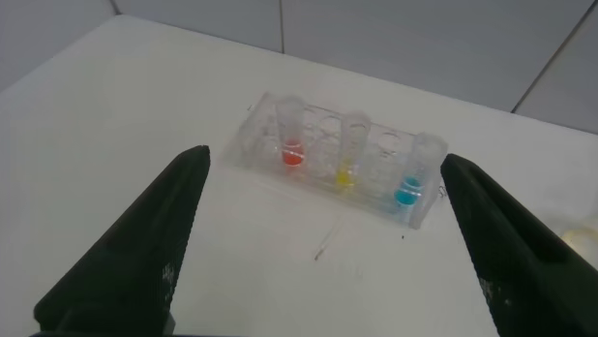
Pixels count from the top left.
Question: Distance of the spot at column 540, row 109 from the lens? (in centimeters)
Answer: Roughly 47.1 centimetres.

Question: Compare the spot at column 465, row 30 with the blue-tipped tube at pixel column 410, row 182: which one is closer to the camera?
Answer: The closer one is the blue-tipped tube at pixel column 410, row 182.

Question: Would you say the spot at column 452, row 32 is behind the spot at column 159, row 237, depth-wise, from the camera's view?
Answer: Yes

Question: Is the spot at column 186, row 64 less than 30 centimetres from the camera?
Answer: No

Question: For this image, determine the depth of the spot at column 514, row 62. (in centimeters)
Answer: Roughly 43.5 centimetres from the viewpoint.

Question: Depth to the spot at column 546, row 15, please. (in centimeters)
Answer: Maybe 38.0 centimetres.

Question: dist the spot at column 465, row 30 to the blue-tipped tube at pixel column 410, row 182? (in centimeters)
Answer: I'd say 24.9 centimetres.

